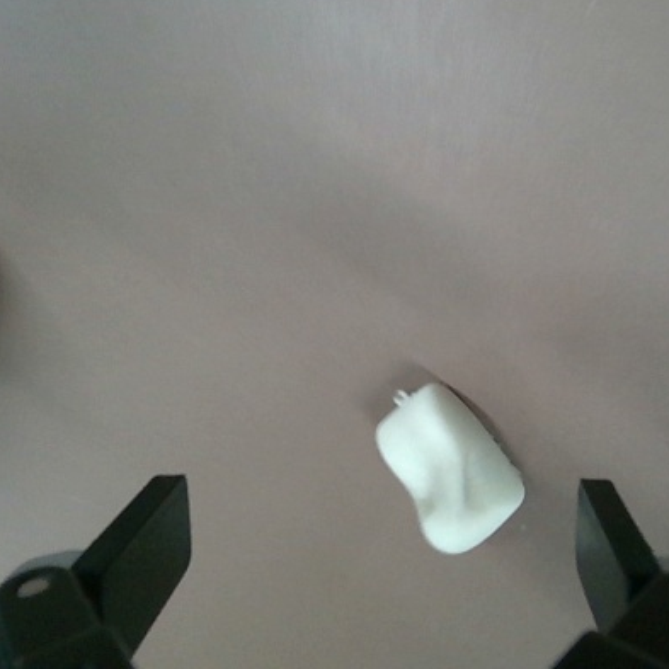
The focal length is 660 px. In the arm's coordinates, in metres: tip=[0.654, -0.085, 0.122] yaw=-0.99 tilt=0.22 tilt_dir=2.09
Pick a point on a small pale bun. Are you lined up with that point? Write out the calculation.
Small pale bun: at (450, 475)
Going straight down, the gripper lands at: (460, 393)
Offset right in the image ≈ -0.001 m
Offset up in the image ≈ -0.027 m
Image right, in the arm's axes = (cos(yaw), sin(yaw)) = (cos(-0.99), sin(-0.99)) = (0.549, -0.836)
Image up, in the arm's axes = (-sin(yaw), cos(yaw)) = (0.836, 0.549)
Move = offset right × image right + offset up × image up = -0.001 × (0.549, -0.836) + (-0.027) × (0.836, 0.549) = (-0.023, -0.014) m
New position = tip + move = (0.654, -0.085) + (-0.023, -0.014) = (0.631, -0.099) m
Distance to move = √((-0.023)² + (-0.014)²) = 0.027 m
Lined up (within 0.02 m)? 0.027 ≥ 0.02, so no
